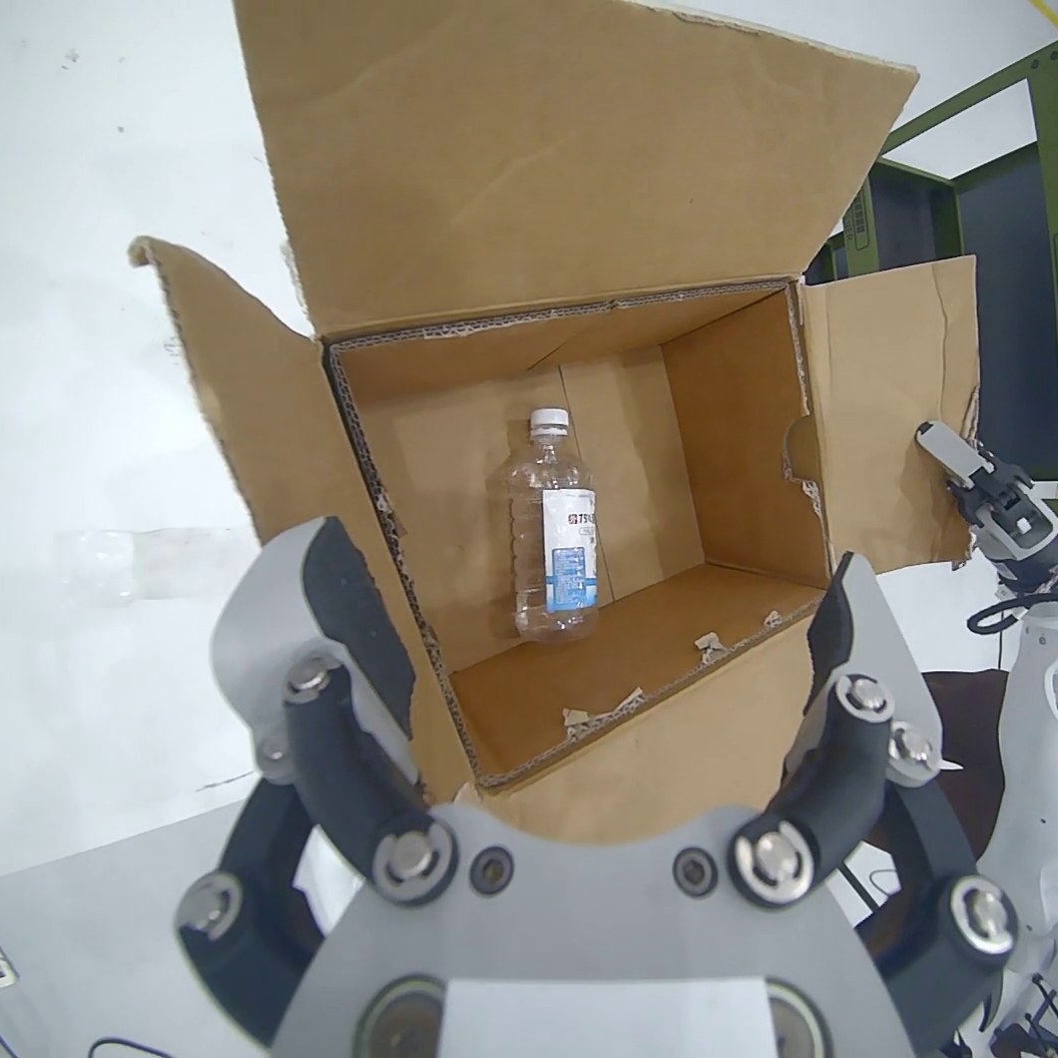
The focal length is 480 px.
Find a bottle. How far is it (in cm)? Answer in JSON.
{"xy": [550, 486], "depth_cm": 37.5}
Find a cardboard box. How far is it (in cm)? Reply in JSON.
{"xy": [586, 207], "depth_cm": 20.4}
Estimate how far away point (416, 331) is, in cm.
22.2
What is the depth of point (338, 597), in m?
0.094
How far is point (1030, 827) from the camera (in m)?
0.408
